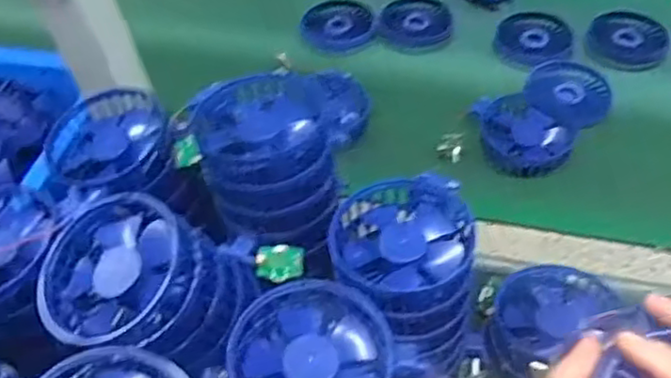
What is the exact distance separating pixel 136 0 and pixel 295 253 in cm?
68.5

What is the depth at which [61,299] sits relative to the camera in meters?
0.41

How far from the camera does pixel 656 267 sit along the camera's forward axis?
21.37 inches

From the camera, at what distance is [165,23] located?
1042 millimetres

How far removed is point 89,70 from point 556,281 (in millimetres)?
391

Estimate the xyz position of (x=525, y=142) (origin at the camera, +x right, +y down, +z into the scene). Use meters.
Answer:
(0.182, -0.045, 0.637)

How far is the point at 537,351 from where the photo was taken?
1.604 feet

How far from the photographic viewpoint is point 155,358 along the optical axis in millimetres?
381

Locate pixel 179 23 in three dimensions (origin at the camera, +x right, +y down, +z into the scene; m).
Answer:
(-0.242, -0.256, 1.049)

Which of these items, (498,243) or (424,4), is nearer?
(498,243)

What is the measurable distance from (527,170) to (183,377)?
383 millimetres

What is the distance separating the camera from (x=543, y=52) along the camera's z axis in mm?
734

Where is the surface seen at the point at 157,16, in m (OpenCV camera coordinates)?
(-0.272, -0.264, 1.036)

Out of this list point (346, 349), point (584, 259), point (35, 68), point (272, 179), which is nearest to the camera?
point (346, 349)

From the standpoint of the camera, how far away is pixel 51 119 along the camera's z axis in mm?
636

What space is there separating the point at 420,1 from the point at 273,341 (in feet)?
1.64

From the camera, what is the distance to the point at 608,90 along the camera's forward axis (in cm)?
67.4

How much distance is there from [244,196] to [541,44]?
0.43 meters

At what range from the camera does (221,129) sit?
500 millimetres

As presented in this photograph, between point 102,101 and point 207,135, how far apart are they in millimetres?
87

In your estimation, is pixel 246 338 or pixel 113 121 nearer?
pixel 246 338

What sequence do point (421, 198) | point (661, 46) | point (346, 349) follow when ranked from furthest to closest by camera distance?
point (661, 46) > point (421, 198) > point (346, 349)

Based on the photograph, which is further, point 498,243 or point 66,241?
point 498,243
